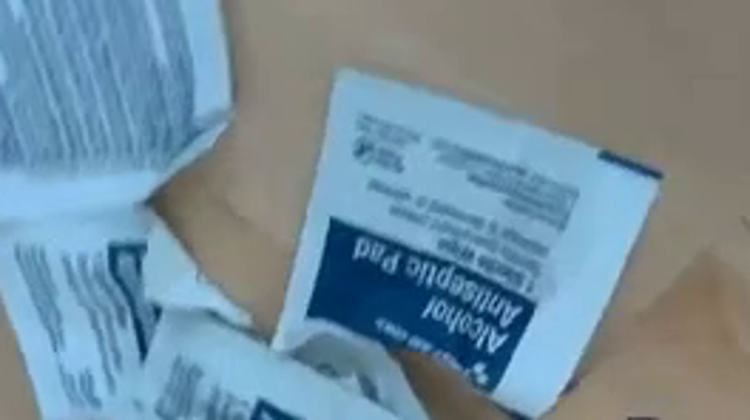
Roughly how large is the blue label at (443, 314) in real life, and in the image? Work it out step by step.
Real size ~ 3.4 cm
Edge pixels: (322, 262), (515, 345)
Size in the image = sqrt((515 - 322)**2 + (345 - 262)**2) = 210 px
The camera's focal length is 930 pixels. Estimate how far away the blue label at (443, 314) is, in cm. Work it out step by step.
Depth = focal length * real size / size in the image = 930 * 3.4 / 210 = 15.1 cm
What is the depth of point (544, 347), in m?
0.144
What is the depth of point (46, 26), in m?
0.143
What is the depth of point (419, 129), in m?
0.138
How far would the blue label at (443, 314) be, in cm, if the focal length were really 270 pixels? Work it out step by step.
Depth = focal length * real size / size in the image = 270 * 3.4 / 210 = 4.4 cm
